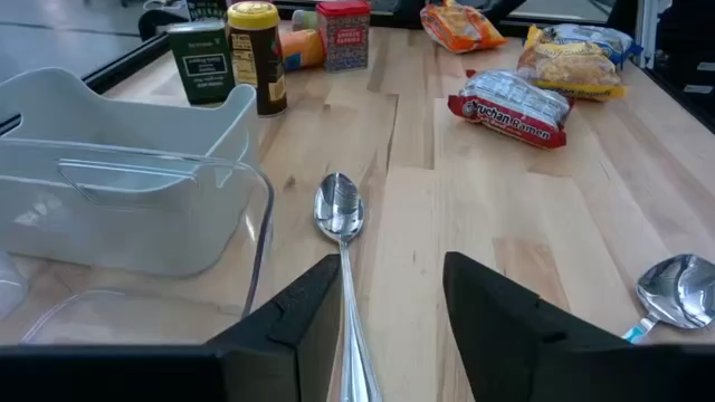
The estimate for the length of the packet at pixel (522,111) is 105 millimetres.
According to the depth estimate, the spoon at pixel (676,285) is 228 millimetres from the camera.
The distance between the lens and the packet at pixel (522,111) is 365 millimetres.
